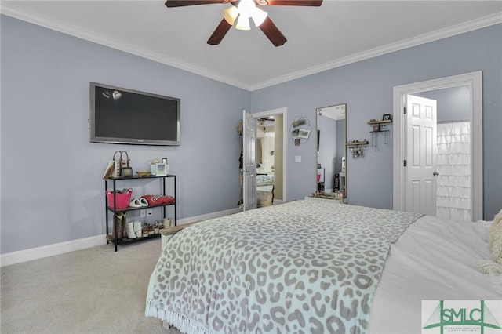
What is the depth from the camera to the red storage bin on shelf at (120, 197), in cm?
299.2
